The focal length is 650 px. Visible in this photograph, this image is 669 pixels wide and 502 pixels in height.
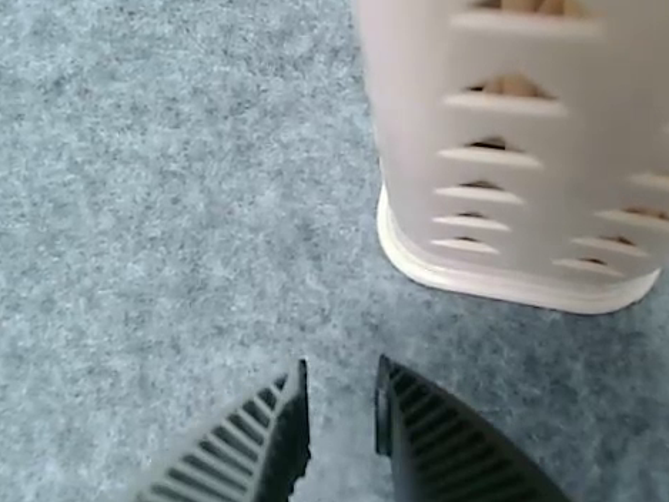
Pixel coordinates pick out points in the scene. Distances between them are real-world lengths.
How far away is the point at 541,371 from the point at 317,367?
0.050 meters

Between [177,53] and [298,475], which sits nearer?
[298,475]

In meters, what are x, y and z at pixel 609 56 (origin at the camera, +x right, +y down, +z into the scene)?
(0.026, -0.018, 0.060)

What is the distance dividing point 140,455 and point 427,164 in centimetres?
9.6

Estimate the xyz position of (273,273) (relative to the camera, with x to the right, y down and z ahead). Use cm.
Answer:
(-1.4, 0.5, 15.2)

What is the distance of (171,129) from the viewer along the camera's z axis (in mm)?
161

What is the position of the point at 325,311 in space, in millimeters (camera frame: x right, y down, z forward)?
(-2, 14, 149)

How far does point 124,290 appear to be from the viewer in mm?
154

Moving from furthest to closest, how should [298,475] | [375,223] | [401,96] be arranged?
[375,223] → [298,475] → [401,96]

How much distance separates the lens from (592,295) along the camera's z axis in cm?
14.2

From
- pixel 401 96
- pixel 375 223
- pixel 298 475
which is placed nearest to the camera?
pixel 401 96

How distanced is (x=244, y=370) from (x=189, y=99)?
6.8 centimetres

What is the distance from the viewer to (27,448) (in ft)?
0.485

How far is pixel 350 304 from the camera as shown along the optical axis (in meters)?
0.149

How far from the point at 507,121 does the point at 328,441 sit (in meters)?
0.091

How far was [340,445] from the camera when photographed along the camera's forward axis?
0.143 meters

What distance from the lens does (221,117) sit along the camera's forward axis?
0.161m

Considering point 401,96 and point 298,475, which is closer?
point 401,96

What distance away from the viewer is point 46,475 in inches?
5.76

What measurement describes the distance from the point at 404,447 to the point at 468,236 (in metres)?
0.044

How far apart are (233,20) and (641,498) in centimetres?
14.7

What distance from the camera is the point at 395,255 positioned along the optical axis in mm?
148

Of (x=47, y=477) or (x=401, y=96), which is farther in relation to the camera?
(x=47, y=477)
